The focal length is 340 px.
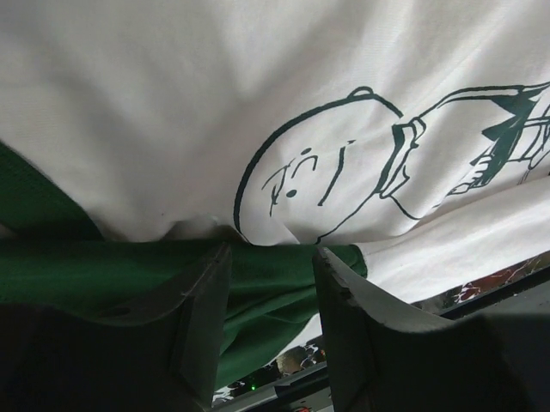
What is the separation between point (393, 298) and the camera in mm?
89

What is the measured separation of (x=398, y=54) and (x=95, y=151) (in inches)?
4.31

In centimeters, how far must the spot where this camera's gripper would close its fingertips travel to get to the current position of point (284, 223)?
1.6

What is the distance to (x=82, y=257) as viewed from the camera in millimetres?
131

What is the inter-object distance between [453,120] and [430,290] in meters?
0.14

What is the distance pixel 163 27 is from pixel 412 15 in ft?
0.26

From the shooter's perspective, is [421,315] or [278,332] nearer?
[421,315]

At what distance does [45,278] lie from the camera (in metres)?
0.13

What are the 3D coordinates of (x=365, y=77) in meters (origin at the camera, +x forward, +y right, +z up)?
(0.118, 0.032, 0.047)

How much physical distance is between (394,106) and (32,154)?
12.7 cm

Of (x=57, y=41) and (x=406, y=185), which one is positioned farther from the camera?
(x=406, y=185)

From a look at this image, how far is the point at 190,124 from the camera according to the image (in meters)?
0.12

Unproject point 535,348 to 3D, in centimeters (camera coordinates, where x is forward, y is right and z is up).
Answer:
(3.1, 2.4, -1.3)

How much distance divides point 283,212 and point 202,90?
2.58 inches

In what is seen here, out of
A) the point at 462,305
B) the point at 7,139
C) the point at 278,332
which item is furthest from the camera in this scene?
the point at 462,305

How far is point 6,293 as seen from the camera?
129mm

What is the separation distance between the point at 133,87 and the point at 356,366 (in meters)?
0.10

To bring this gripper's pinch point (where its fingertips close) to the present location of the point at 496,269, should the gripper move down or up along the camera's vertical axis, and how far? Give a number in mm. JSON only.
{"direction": "down", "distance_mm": 27}

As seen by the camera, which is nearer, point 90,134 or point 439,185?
point 90,134

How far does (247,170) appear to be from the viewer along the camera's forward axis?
13.4cm

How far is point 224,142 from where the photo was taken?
126 mm

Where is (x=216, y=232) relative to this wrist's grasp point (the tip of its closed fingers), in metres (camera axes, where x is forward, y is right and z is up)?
(0.006, -0.026, 0.009)

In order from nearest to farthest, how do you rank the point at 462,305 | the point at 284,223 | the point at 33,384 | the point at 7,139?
the point at 33,384, the point at 7,139, the point at 284,223, the point at 462,305

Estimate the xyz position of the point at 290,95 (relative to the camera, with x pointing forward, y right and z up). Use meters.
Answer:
(0.116, 0.005, 0.039)

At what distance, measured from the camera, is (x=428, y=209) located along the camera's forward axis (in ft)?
0.61

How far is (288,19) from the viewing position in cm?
10.3

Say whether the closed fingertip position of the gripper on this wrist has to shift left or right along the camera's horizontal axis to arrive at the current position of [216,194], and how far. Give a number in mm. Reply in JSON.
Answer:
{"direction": "left", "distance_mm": 23}
